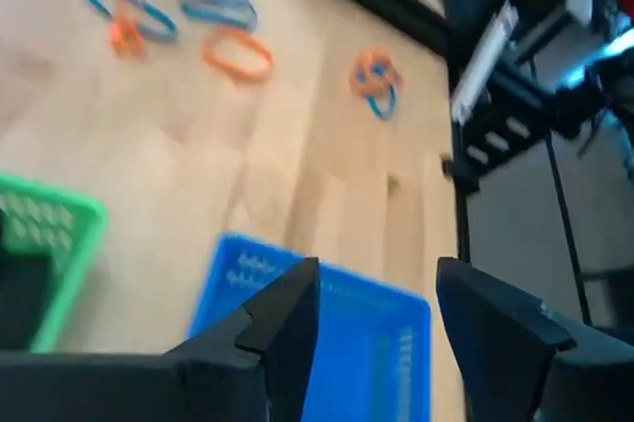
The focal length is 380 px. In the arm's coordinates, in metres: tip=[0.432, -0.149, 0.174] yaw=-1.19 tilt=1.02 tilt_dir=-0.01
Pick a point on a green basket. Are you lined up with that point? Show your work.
Green basket: pixel (56, 220)
Where the gripper would land if lowered vertically: (215, 371)
Error right in the picture ≈ -0.102 m
Error up in the picture ≈ 0.058 m
Picture right, in the arm's axes = (cos(yaw), sin(yaw)) = (cos(-1.19), sin(-1.19)) = (0.372, -0.928)
Picture up, in the arm's axes = (-sin(yaw), cos(yaw)) = (0.928, 0.372)
Move = error right × picture right + error up × picture up = -0.102 × (0.372, -0.928) + 0.058 × (0.928, 0.372) = (0.016, 0.116) m
Target = tip + move = (0.432, -0.149) + (0.016, 0.116) = (0.448, -0.033) m
Distance to move = √(0.016² + 0.116²) = 0.117 m
Lined up (within 0.02 m)? 0.117 ≥ 0.02, so no
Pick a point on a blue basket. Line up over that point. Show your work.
Blue basket: pixel (370, 368)
Where the gripper would land if lowered vertically: (215, 371)
Error right in the picture ≈ 0.112 m
Error up in the picture ≈ 0.010 m
Picture right, in the arm's axes = (cos(yaw), sin(yaw)) = (cos(-1.19), sin(-1.19)) = (0.372, -0.928)
Picture up, in the arm's axes = (-sin(yaw), cos(yaw)) = (0.928, 0.372)
Move = error right × picture right + error up × picture up = 0.112 × (0.372, -0.928) + 0.010 × (0.928, 0.372) = (0.051, -0.100) m
Target = tip + move = (0.432, -0.149) + (0.051, -0.100) = (0.483, -0.249) m
Distance to move = √(0.051² + (-0.100)²) = 0.112 m
Lined up before moving (within 0.02 m)? 0.112 ≥ 0.02, so no
